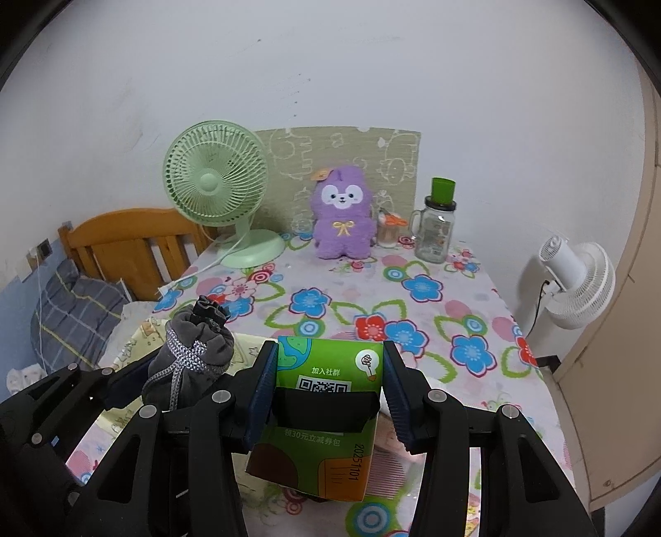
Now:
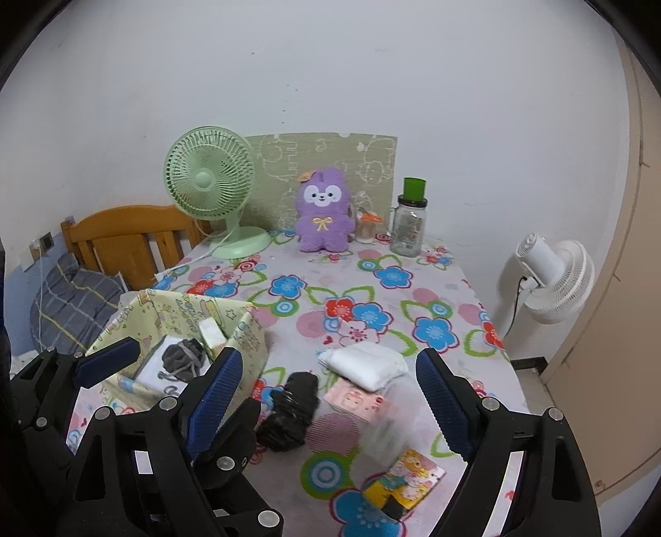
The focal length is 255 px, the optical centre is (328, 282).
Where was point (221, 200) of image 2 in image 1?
[230, 205]
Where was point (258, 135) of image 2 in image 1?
[267, 130]
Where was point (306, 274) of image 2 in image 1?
[329, 286]
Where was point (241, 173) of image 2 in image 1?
[252, 173]
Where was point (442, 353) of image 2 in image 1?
[481, 377]
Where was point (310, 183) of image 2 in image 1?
[328, 183]
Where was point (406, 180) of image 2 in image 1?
[434, 180]
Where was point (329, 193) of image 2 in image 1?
[350, 194]
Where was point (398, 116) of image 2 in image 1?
[422, 109]
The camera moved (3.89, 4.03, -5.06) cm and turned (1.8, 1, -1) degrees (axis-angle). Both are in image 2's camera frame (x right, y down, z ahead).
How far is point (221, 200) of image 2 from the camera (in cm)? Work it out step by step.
Match in image 1: (230, 205)
Lens distortion: too large to triangulate
Depth by eye ≈ 48.9 cm
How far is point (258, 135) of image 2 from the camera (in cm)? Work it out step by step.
Match in image 1: (267, 130)
Lens distortion: too large to triangulate
Depth by eye ≈ 59.7 cm
